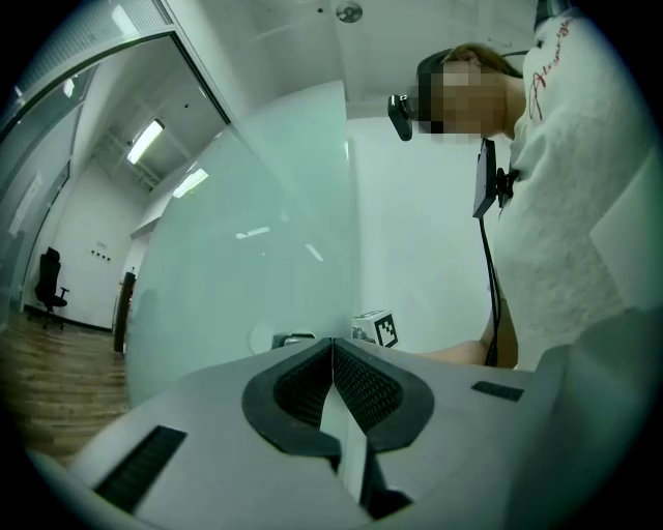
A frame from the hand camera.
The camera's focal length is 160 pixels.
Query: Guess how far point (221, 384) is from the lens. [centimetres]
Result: It's 4.9 centimetres away.
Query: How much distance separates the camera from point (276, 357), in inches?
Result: Around 3.1 inches.
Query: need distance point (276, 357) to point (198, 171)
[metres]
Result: Roughly 1.038 metres in a straight line.
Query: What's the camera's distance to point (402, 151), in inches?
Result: 28.5 inches.
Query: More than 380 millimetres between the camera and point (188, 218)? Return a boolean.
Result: True
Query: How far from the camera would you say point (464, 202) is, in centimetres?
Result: 56.3 centimetres from the camera.
